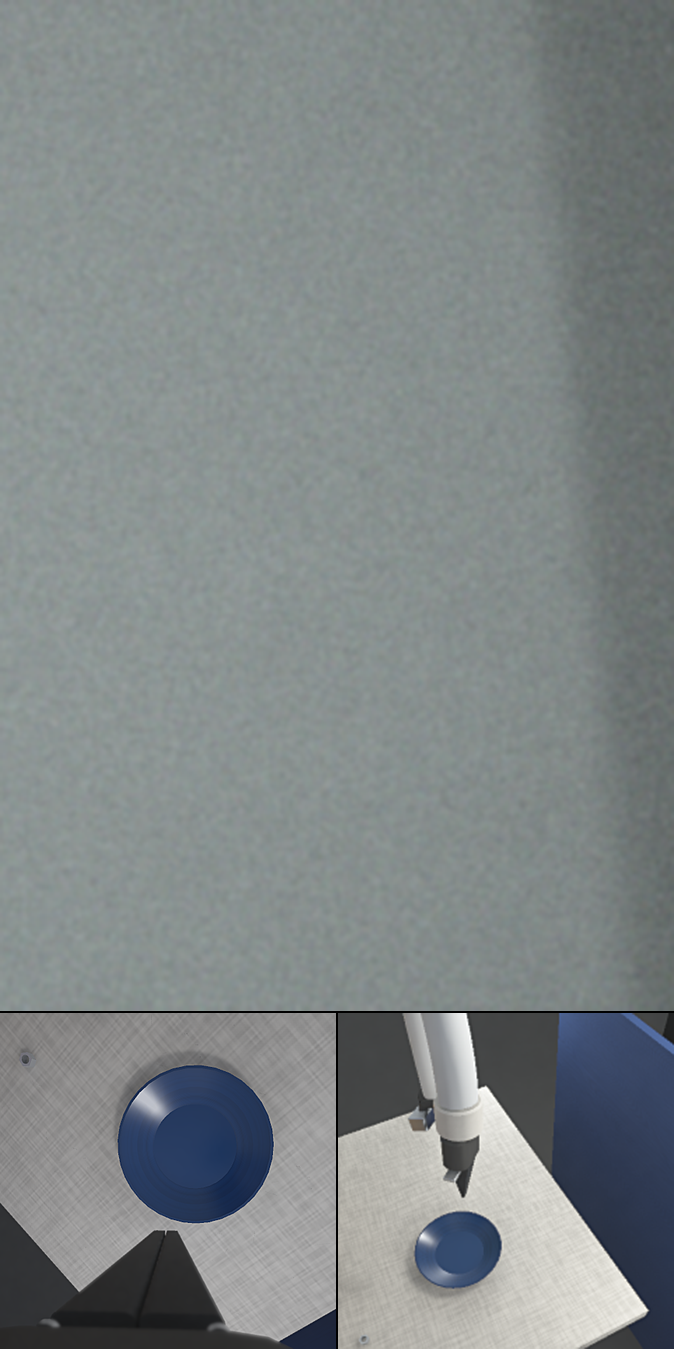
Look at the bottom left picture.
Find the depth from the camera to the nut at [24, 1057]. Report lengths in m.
0.351 metres
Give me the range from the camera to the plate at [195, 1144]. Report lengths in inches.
12.6 inches
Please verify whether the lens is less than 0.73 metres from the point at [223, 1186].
yes
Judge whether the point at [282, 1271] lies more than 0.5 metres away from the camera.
no
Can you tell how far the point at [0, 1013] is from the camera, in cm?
35.1 centimetres
